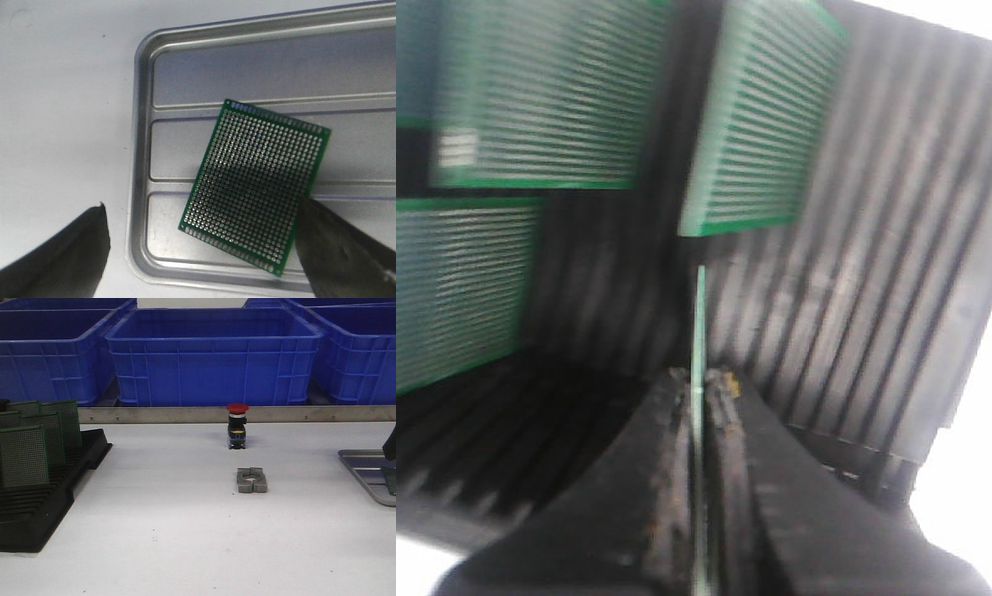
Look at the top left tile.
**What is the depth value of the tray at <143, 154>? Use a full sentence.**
The tray at <143, 154> appears at a camera distance of 7.4 in.

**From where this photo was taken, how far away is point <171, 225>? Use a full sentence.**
Point <171, 225> has a depth from the camera of 7.1 in.

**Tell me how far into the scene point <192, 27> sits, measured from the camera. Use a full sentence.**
Point <192, 27> sits 7.5 in from the camera.

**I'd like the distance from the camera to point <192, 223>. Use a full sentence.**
Judging by eye, point <192, 223> is 6.8 in from the camera.

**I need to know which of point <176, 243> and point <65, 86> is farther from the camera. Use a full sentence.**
Measured from the camera, the farther of point <176, 243> and point <65, 86> is point <65, 86>.

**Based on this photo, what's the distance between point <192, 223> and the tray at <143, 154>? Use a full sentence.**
The 3D distance between point <192, 223> and the tray at <143, 154> comes to 2.0 in.

